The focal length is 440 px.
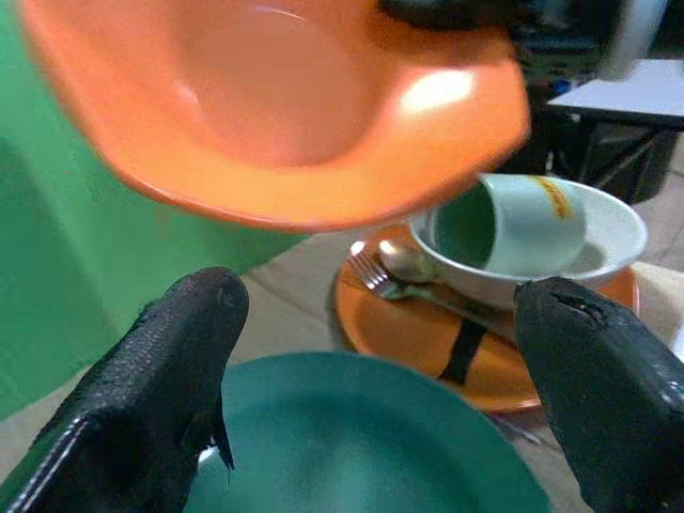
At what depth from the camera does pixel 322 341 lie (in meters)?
0.33

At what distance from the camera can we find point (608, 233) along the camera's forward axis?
0.31m

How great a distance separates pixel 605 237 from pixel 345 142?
22.8 centimetres

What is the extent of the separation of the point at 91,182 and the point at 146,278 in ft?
0.30

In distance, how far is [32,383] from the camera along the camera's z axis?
323 mm

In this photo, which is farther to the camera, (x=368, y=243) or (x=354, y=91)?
(x=368, y=243)

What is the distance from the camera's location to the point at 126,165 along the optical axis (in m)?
0.11

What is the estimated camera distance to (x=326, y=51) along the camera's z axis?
198mm

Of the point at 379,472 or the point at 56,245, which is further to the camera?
the point at 56,245

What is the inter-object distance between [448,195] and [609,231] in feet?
0.78

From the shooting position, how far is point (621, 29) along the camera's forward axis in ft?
0.50

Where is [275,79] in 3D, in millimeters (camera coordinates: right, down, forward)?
(-30, -78, 189)

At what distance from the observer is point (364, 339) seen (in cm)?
31.8

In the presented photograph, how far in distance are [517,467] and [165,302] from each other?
17.9 centimetres

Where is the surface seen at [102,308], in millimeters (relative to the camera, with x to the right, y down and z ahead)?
(-195, 41, 347)

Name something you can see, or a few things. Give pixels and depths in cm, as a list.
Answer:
- pale green cup (514, 218): 29.4 cm
- fork (369, 276): 37.1 cm

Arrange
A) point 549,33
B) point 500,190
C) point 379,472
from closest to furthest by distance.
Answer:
point 549,33 → point 379,472 → point 500,190

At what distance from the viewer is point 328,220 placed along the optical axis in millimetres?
119
